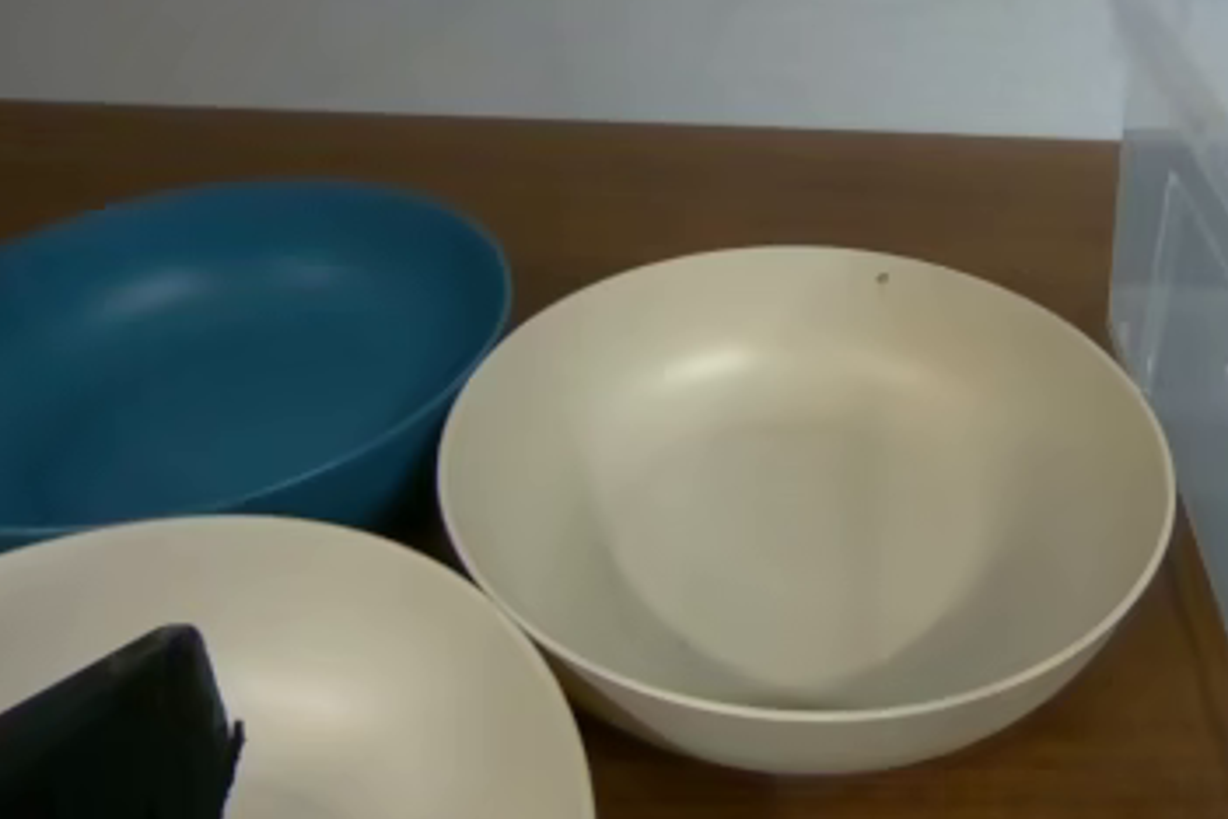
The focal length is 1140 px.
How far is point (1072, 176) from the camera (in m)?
0.58
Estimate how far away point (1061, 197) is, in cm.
55.8
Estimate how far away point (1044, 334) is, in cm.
36.5
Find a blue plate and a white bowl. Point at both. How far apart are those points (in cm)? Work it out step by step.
Blue plate: at (204, 351), depth ≈ 42.6 cm
White bowl: at (813, 470), depth ≈ 37.2 cm
Gap in the image plane ≈ 23.0 cm
Depth gap = 42.6 - 37.2 = 5.4 cm
Straight-line distance = √(gap in the image plane² + depth gap²) = √(23.0² + 5.4²) = 23.6 cm
